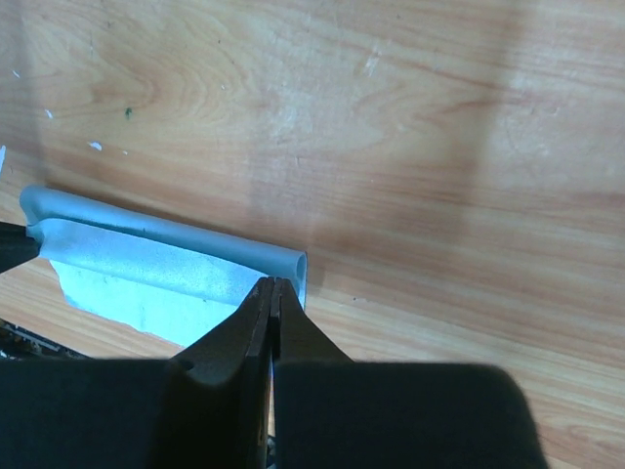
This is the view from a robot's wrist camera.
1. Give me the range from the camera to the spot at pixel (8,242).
17.0 centimeters.
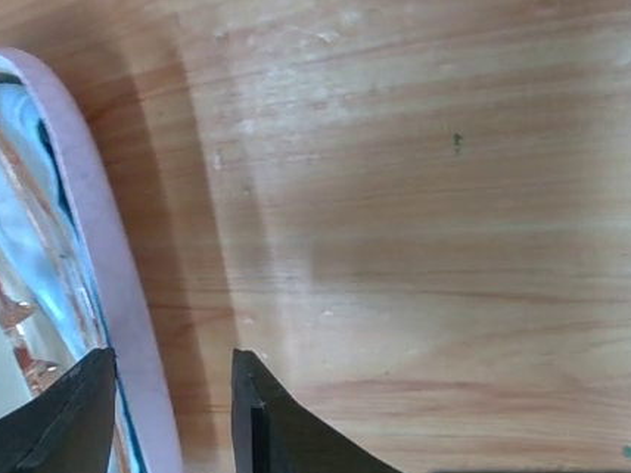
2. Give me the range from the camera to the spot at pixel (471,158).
14.1 centimeters.
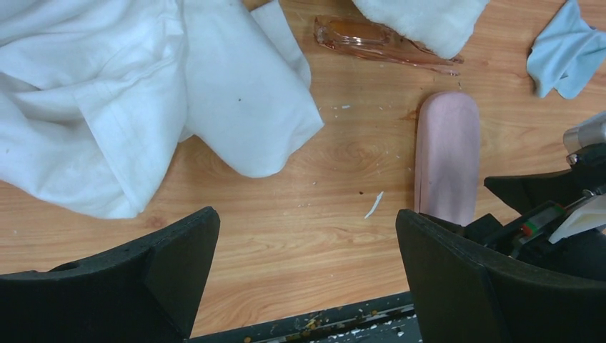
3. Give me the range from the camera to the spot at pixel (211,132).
23.2 centimeters.
